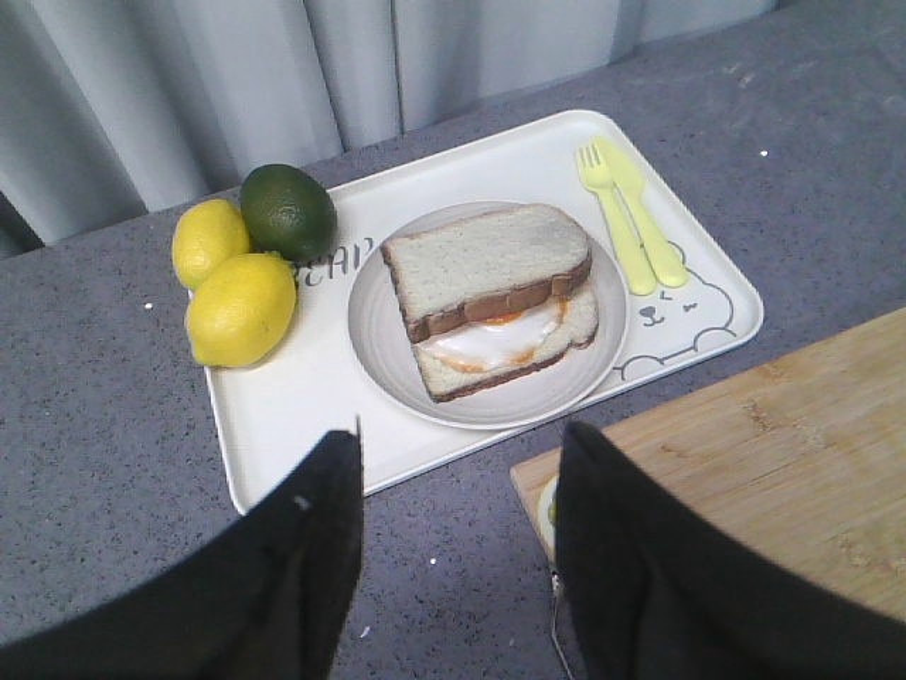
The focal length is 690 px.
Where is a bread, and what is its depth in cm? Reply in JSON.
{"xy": [489, 265], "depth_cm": 47.2}
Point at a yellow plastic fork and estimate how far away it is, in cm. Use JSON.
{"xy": [596, 176], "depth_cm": 57.9}
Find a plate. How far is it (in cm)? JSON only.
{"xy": [535, 397], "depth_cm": 46.7}
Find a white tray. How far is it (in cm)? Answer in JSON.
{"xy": [275, 407], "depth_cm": 47.7}
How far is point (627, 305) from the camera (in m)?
0.480
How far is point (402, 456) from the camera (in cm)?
44.9
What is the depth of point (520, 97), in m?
0.702
